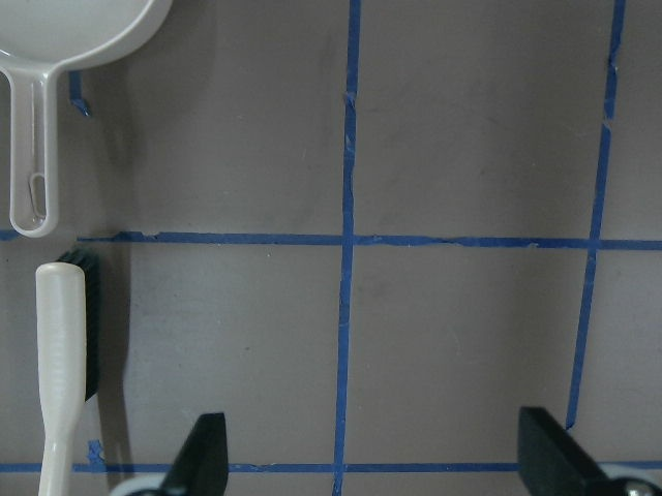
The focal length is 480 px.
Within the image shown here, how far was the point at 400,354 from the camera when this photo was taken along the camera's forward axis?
0.476m

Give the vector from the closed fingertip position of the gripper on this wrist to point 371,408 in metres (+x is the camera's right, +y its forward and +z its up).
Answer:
(0.027, 0.326, -0.105)

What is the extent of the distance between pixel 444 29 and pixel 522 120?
0.352 ft

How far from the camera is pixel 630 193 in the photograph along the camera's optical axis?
0.453 m

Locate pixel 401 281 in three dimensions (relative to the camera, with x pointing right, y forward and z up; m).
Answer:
(0.066, 0.461, -0.032)

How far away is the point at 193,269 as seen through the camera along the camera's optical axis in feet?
1.484

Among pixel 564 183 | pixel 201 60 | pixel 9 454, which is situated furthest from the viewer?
pixel 9 454

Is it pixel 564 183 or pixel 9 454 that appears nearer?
pixel 564 183

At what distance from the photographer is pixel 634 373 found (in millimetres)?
490

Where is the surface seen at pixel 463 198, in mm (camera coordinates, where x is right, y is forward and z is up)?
(122, 448, 46)

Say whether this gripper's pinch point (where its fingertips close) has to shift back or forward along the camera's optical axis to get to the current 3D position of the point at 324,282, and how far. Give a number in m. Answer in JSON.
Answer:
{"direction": "forward", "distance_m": 0.298}

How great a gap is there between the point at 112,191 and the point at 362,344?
274 mm

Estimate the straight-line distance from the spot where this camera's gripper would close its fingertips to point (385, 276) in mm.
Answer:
303

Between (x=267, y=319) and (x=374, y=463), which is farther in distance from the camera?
(x=374, y=463)

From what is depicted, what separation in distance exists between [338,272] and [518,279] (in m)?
0.174

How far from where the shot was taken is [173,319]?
461mm

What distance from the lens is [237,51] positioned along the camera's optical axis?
16.39 inches

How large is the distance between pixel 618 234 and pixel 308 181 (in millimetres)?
300

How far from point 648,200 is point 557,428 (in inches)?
16.31

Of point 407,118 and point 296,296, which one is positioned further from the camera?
point 296,296

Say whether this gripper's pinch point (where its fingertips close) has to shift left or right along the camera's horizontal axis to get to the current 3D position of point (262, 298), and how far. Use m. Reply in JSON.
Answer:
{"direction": "left", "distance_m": 0.080}

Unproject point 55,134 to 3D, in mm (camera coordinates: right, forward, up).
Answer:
(-217, 374, 89)

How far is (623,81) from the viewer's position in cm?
43.2

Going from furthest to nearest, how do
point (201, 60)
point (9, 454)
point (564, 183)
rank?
point (9, 454), point (564, 183), point (201, 60)

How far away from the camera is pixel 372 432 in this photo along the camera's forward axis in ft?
1.612

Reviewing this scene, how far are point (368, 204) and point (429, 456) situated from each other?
0.889 feet

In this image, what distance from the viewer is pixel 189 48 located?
16.33 inches
